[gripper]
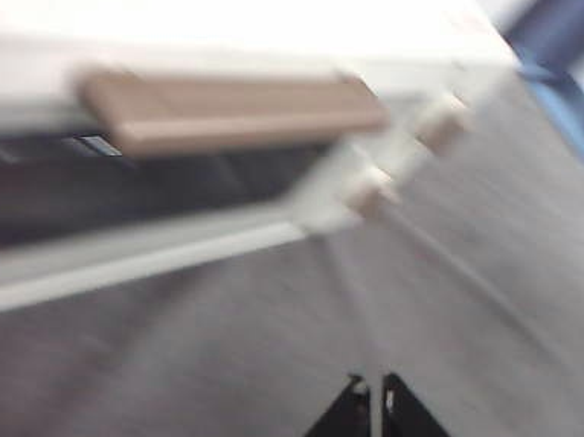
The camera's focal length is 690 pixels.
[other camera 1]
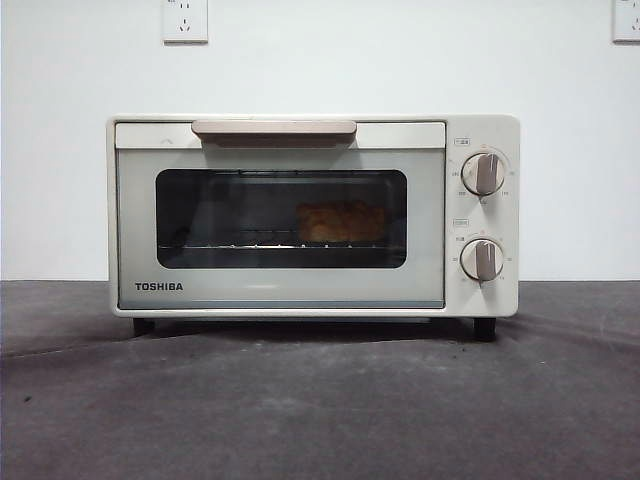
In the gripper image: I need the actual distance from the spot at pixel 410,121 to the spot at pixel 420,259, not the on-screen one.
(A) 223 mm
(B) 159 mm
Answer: A
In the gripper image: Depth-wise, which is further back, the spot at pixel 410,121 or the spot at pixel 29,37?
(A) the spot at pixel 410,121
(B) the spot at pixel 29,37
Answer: A
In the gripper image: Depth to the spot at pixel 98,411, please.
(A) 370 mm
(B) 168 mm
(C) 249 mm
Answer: A
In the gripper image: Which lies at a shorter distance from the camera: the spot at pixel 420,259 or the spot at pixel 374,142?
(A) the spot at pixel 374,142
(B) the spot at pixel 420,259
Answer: A
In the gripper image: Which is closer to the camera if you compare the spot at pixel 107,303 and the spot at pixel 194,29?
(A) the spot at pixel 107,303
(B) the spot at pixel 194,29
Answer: B
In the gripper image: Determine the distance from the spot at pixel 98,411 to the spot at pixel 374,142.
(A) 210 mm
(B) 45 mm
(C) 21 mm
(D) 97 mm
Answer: A
